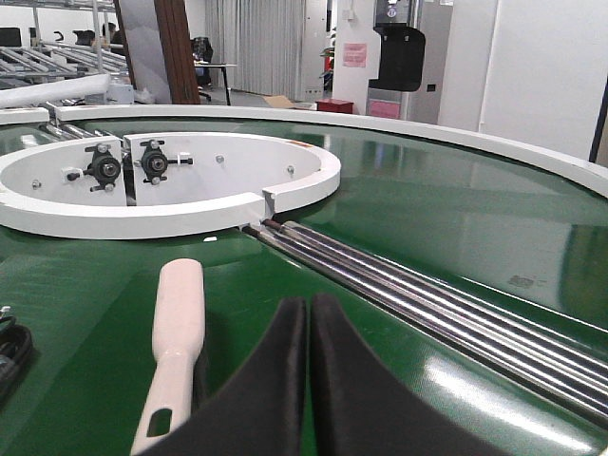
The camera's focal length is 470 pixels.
Relative to the camera, is the surface at column 133, row 120 nearer than the surface at column 517, row 188?
No
Tell me the distance from the camera to the surface at column 85, row 372. Answer in mm.
380 millimetres
How much larger is the depth of the surface at column 146, row 85 than that of the surface at column 243, row 172 in mm?
1086 millimetres
How far does the camera sit from the surface at column 526, row 161 in mm?
1154 millimetres
The surface at column 375, row 140 is how far from the camera in mm?
1406 millimetres
